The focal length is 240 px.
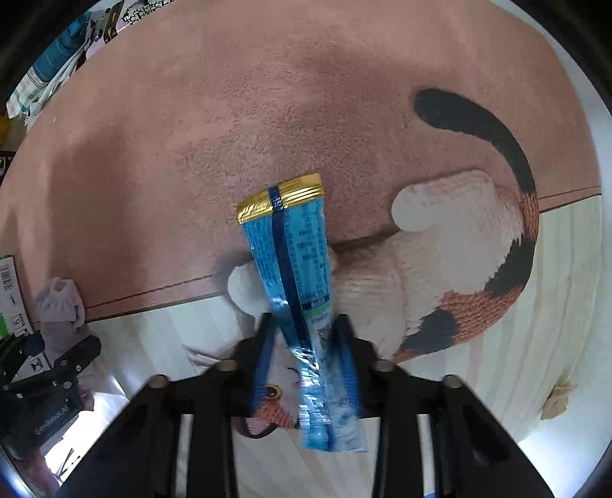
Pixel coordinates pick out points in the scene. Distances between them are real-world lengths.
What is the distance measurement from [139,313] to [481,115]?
280mm

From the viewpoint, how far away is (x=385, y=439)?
0.145 feet

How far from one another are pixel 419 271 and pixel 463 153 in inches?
3.23

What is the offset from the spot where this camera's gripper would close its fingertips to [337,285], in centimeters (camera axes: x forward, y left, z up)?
(0.0, -1.7, 2.2)

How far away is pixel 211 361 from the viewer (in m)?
0.141

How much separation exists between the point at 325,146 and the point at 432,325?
0.130m

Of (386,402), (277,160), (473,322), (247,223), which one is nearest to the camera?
(386,402)

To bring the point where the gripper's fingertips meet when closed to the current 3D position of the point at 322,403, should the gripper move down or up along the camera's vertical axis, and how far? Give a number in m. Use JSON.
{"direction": "down", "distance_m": 0.036}

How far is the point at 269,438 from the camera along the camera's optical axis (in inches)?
6.30

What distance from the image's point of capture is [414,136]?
112 millimetres

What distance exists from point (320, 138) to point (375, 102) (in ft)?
0.134

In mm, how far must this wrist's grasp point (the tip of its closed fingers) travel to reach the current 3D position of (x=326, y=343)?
26

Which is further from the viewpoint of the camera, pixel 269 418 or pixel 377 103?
pixel 269 418

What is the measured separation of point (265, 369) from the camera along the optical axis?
0.084 metres

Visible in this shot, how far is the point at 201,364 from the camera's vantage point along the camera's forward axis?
14.2 cm

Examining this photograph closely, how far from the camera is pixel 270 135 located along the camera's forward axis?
4.44 inches

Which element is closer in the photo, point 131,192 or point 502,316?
point 131,192

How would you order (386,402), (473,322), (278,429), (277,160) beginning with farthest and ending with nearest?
(278,429) > (473,322) > (277,160) > (386,402)

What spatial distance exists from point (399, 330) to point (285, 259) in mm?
91

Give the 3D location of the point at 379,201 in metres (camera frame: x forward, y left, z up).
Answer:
(0.120, -0.040, 0.031)

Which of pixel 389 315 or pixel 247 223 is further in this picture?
pixel 389 315

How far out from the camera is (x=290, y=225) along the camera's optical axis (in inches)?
3.60

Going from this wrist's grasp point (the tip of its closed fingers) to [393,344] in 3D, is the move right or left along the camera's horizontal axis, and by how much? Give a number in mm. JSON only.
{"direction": "right", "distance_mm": 57}

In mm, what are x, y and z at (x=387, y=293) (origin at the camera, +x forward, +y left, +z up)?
(130, -48, -20)

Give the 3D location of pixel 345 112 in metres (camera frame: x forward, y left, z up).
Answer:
(0.110, -0.022, 0.080)

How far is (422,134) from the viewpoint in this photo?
0.112 metres

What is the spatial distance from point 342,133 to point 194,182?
8.6cm
